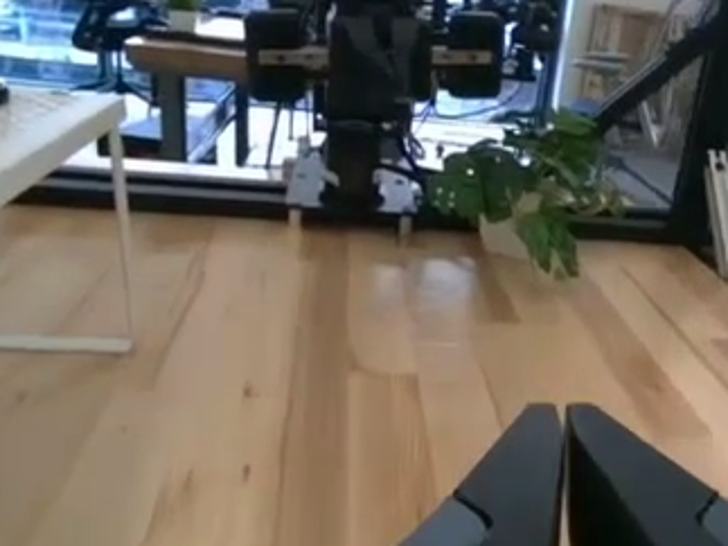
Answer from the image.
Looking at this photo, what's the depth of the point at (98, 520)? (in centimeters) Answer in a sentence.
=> The depth of the point at (98, 520) is 35.5 cm.
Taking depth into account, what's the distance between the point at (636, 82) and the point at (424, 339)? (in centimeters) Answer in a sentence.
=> The point at (636, 82) and the point at (424, 339) sit about 39.7 cm from each other.
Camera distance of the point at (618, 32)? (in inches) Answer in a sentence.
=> From the viewpoint of this photo, the point at (618, 32) is 176.5 in away.
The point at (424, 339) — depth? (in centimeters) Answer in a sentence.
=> Relative to the camera, the point at (424, 339) sits at a depth of 54.1 cm.
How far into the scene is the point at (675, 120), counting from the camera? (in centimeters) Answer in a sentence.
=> Measured from the camera, the point at (675, 120) is 77.6 cm away.
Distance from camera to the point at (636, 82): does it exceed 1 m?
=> no
